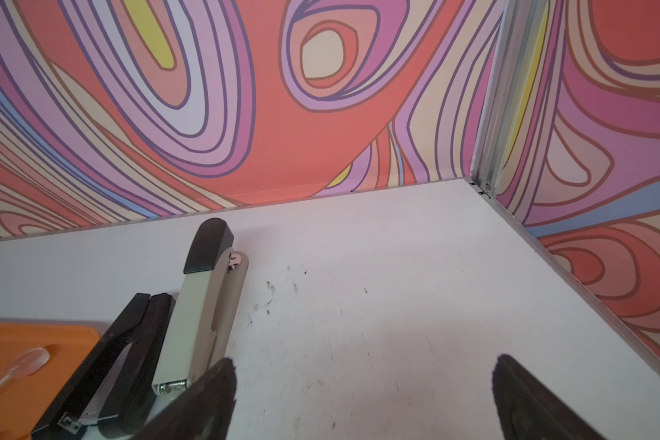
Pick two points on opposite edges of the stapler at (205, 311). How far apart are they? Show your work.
Physical size ≈ 5.1 cm
Edges: (175, 303), (233, 319)
Apparent size = √((233 − 175)² + (319 − 303)²) = 60 px
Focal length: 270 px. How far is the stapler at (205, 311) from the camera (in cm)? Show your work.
Depth = focal length × physical size / apparent size = 270 × 5.1 / 60 = 22.9 cm
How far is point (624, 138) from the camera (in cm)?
26.5
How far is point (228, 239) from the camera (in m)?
0.27
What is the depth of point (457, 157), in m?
0.47
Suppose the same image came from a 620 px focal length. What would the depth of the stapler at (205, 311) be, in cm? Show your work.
Depth = focal length × physical size / apparent size = 620 × 5.1 / 60 = 52.7 cm
